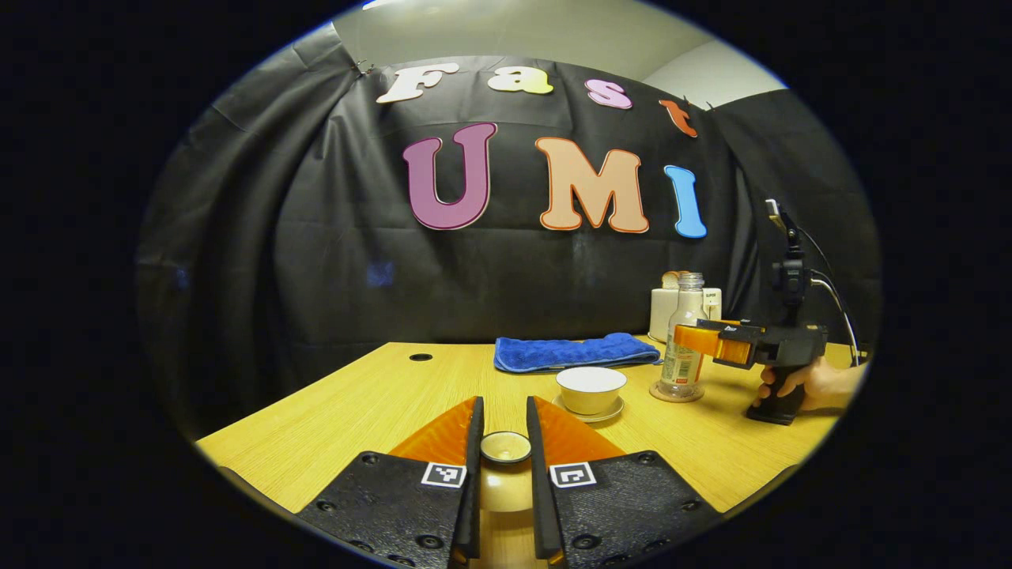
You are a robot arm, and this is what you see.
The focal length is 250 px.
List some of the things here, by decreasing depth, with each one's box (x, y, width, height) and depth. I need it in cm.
1. colorful letter cutout: [664, 165, 43, 74], 62.5 cm
2. colorful letter cutout: [402, 122, 95, 108], 59.6 cm
3. colorful letter cutout: [535, 137, 114, 96], 57.5 cm
4. blue towel: [494, 333, 166, 40], 45.0 cm

